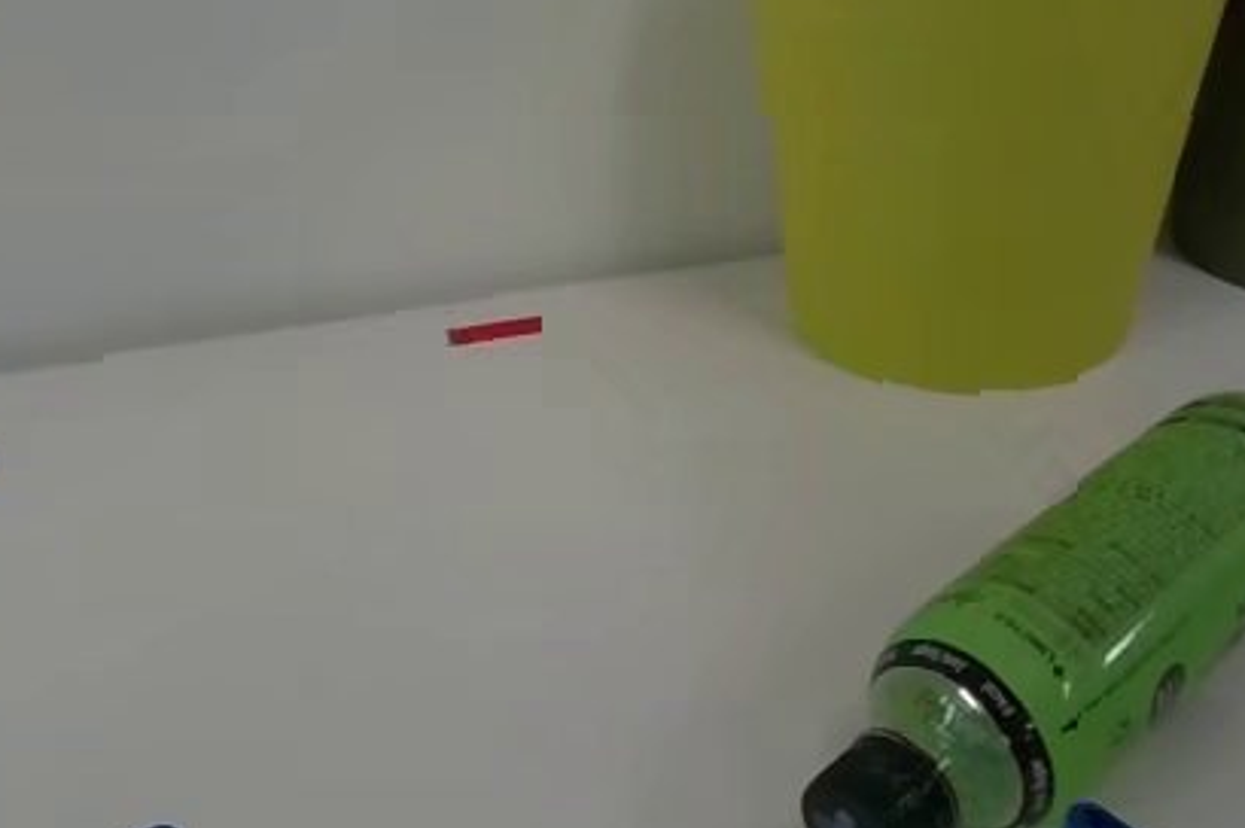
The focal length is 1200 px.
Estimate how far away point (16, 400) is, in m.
0.57
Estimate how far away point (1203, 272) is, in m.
0.59
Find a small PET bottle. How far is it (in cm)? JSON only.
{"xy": [1130, 598], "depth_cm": 30.1}
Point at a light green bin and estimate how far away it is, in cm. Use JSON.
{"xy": [993, 80], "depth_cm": 42.1}
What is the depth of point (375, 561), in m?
0.44
